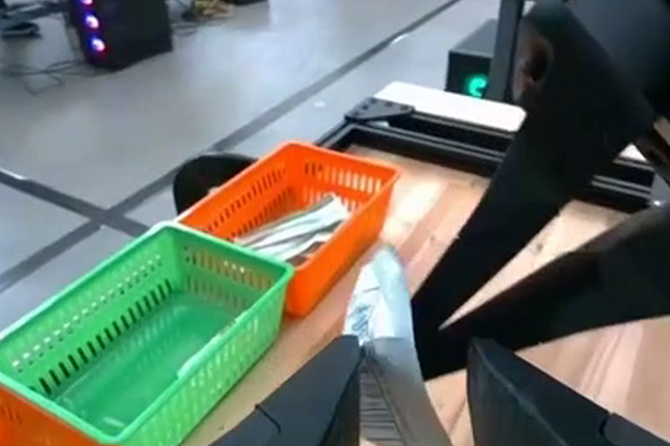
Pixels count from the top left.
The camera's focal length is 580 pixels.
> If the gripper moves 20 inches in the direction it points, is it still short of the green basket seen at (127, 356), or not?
No
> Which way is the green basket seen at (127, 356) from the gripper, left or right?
Left
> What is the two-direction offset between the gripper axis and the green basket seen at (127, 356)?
6.7 inches left and 4.9 inches down
